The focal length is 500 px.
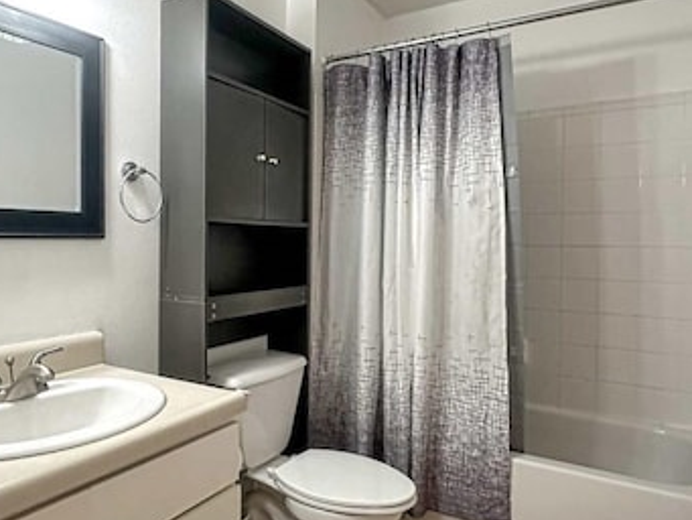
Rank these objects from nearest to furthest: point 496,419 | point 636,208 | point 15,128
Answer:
point 15,128 < point 496,419 < point 636,208

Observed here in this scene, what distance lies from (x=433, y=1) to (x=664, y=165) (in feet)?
4.38

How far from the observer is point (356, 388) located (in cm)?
208

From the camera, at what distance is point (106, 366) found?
1395 mm

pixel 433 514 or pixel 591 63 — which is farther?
pixel 591 63

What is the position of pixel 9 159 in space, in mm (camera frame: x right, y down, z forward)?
(-852, -253, 1176)

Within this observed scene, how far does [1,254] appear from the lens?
3.81ft

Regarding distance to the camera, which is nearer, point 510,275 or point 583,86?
point 510,275

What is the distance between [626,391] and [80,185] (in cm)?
243

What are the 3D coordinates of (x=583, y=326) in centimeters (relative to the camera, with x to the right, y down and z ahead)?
(110, 31, 254)

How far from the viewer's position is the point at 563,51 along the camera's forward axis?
98.8 inches

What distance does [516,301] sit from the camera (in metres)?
1.94

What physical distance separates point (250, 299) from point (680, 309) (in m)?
1.87

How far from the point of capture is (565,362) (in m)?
2.57

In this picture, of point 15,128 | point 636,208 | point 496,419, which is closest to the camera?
point 15,128

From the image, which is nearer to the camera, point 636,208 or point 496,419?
point 496,419

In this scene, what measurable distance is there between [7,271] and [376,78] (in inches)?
60.0

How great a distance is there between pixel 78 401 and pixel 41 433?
0.10m

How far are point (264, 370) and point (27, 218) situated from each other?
0.90 metres

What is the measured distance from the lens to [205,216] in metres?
1.56

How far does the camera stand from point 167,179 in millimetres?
1584

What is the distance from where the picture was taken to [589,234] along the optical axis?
2.51 meters

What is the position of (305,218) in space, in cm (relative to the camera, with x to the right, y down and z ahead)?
(-19, -18, 213)
